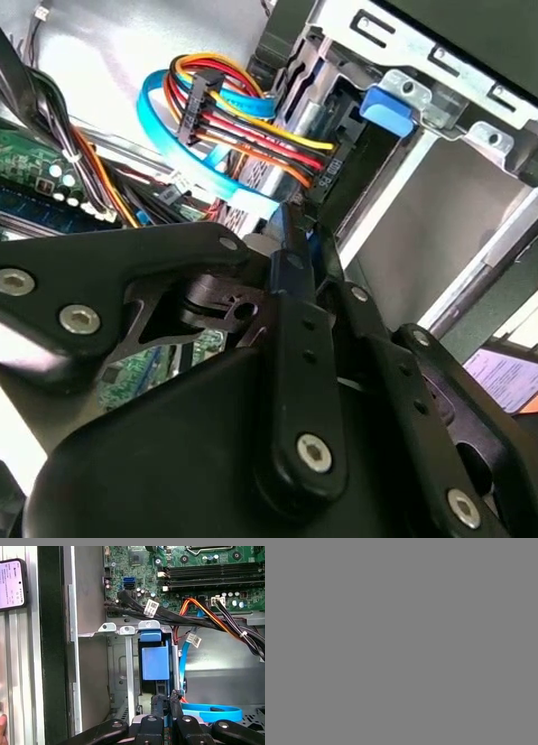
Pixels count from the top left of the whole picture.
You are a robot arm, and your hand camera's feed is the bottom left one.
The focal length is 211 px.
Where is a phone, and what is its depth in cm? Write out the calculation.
Position in the image: (4, 584)
Edge pixels: (5, 560), (5, 609)
Apparent size = 609 - 560 = 49 px
Actual size: about 7.9 cm
Depth = focal length * actual size / apparent size = 211 * 7.9 / 49 = 34.0 cm
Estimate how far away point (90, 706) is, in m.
0.237
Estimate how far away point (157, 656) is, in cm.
16.9
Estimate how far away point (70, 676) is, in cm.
16.1
